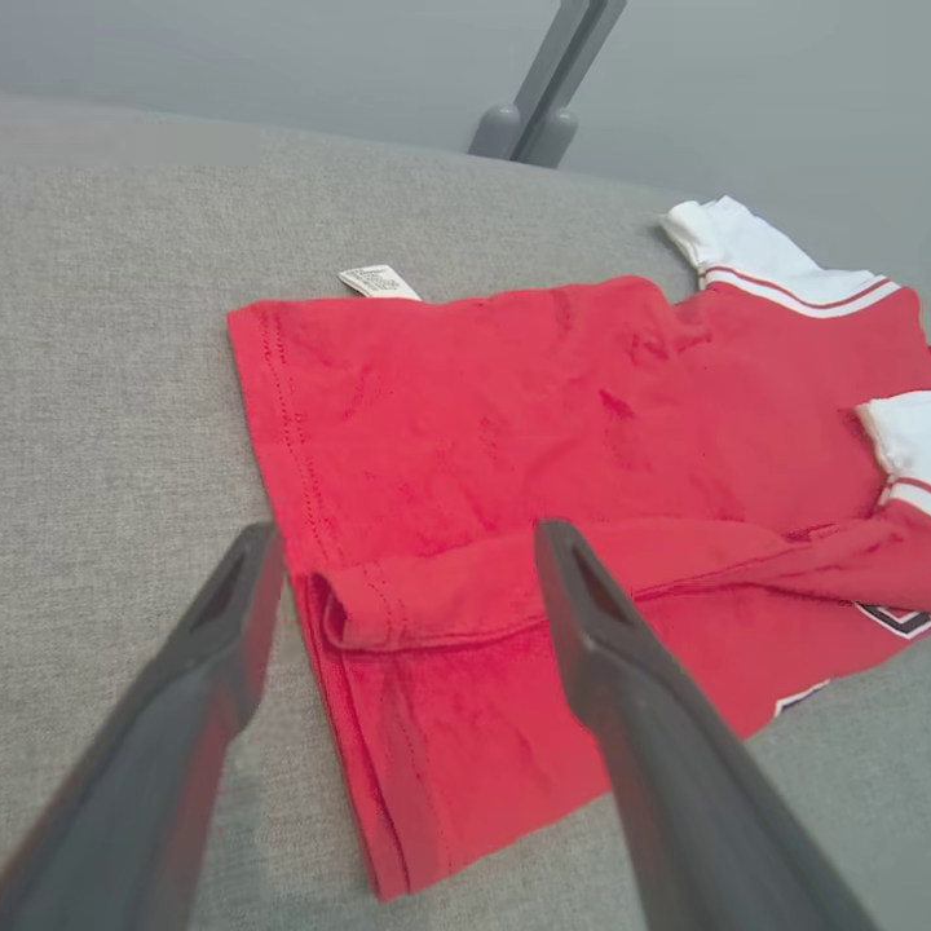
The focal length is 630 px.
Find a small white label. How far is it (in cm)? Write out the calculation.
Pixel: (376, 282)
Edges: (339, 277), (404, 283)
Size in pixels = √((404 − 339)² + (283 − 277)²) = 65 px
Real size ≈ 2.7 cm
Distance from the camera = focal length × real size / size in pixels = 630 × 2.7 / 65 = 26.2 cm
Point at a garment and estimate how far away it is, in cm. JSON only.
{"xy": [738, 424], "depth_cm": 29.1}
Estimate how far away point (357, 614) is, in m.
0.171
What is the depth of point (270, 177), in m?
0.280
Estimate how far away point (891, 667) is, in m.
0.264
